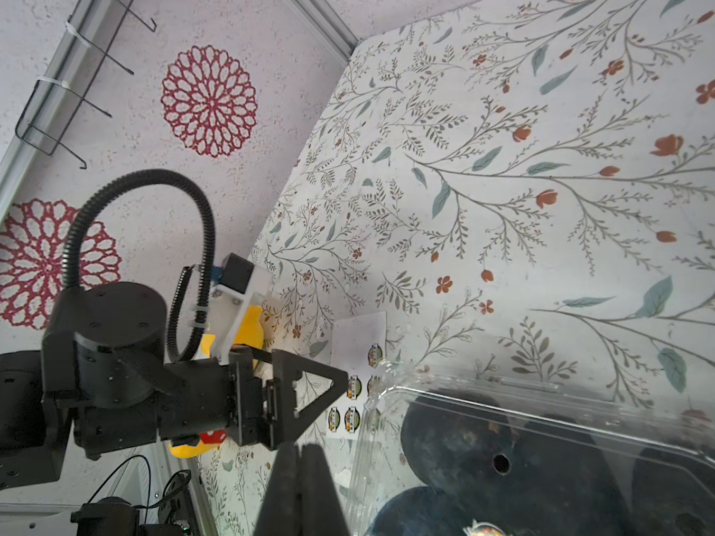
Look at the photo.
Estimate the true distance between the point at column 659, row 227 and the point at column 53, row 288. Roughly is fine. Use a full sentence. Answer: Measured in 3D, the distance from the point at column 659, row 227 to the point at column 53, row 288 is 75 cm.
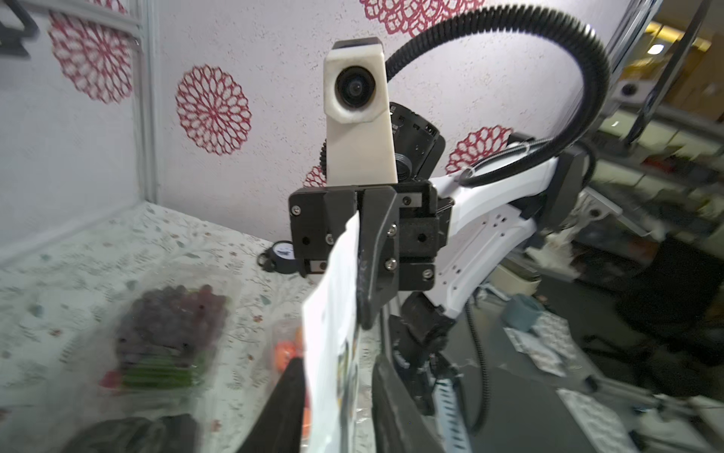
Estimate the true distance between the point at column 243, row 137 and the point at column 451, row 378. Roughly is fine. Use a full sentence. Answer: Measured in 3D, the distance from the point at column 243, row 137 to the point at column 451, row 378 is 72 cm.
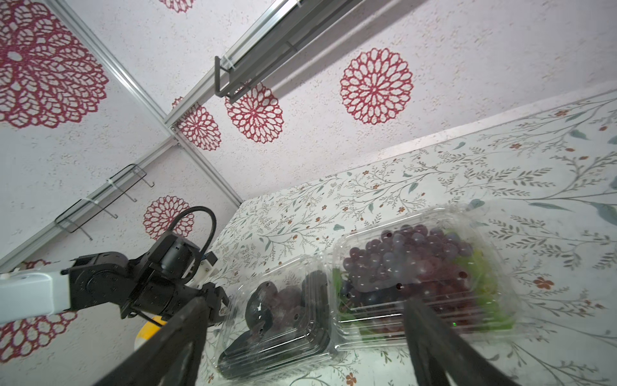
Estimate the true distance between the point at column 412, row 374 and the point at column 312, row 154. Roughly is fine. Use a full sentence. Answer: Measured in 3D, the distance from the point at column 412, row 374 to the point at column 312, row 154 is 57 cm.
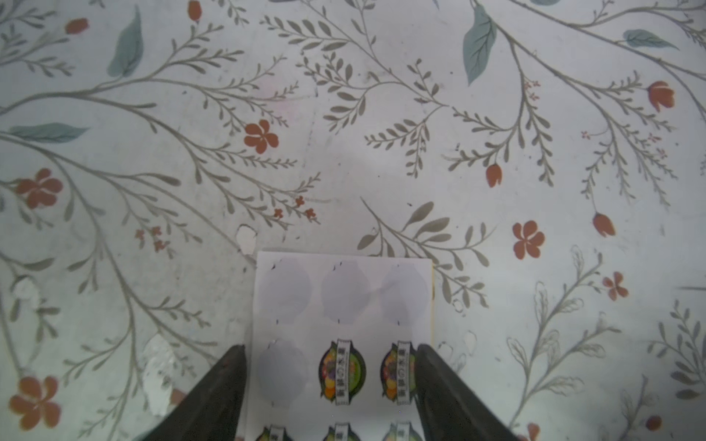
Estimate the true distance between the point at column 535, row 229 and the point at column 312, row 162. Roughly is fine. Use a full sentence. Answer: Measured in 3D, the distance from the point at column 535, row 229 to the point at column 312, row 162 is 10 cm.
